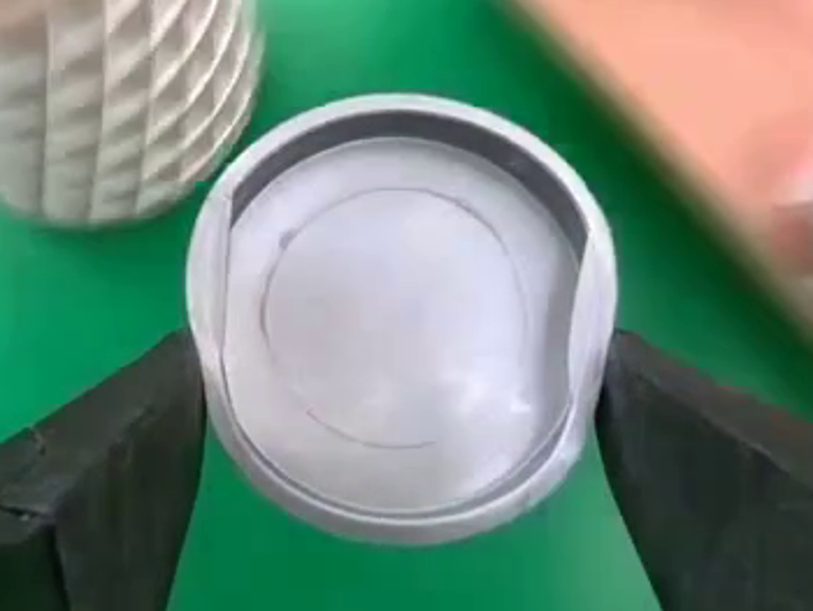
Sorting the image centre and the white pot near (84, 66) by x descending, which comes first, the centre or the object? the centre
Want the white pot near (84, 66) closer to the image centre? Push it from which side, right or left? left
